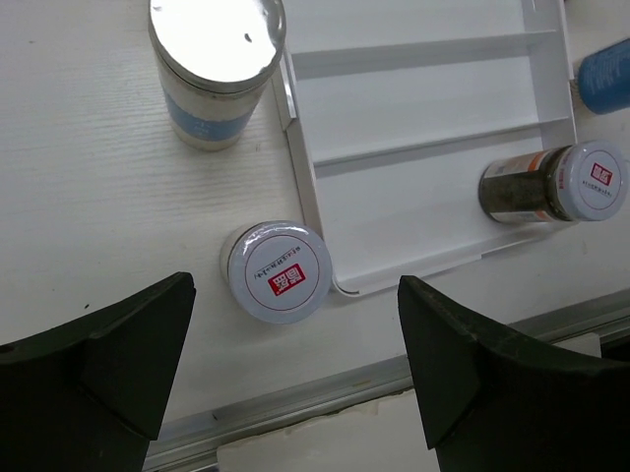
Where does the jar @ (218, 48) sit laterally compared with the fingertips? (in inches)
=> left by 1.3 in
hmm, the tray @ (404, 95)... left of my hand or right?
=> right
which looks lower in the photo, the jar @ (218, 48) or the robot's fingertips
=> the robot's fingertips
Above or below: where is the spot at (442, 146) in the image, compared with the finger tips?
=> above
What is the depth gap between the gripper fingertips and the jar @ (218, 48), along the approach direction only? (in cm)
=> approx. 8.2 cm
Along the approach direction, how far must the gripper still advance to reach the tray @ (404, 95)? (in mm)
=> approx. 235 mm
